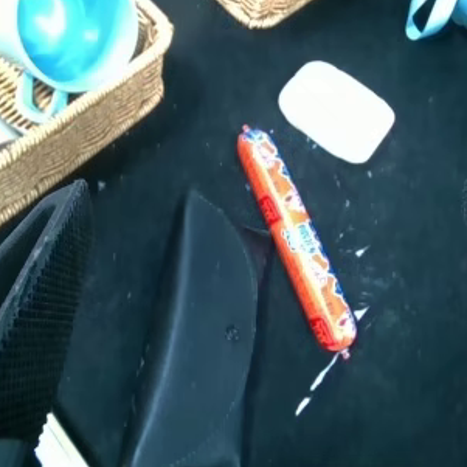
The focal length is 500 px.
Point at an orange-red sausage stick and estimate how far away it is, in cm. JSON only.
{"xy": [286, 216], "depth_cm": 34.1}
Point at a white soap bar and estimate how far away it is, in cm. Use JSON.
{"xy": [334, 109], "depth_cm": 40.4}
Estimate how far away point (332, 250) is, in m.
0.363
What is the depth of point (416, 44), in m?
0.461
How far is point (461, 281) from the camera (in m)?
0.373
